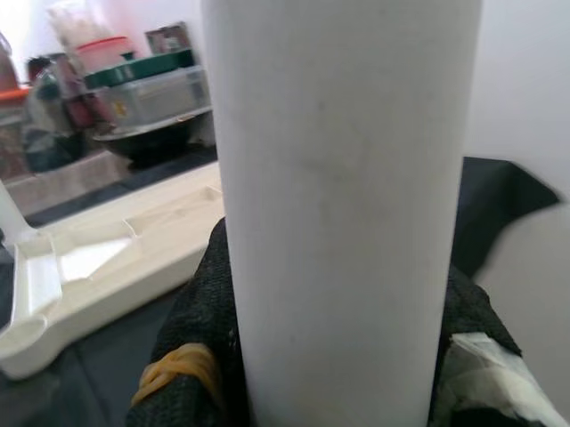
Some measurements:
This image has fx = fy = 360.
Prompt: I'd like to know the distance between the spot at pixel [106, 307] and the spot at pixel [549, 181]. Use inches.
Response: 26.6in

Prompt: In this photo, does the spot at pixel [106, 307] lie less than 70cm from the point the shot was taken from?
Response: yes

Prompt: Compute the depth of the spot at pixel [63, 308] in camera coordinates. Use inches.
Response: 15.6in

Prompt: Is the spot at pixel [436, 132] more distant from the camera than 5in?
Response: no

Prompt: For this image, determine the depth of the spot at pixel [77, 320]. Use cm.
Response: 38.3cm

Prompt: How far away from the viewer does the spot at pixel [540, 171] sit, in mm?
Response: 593mm

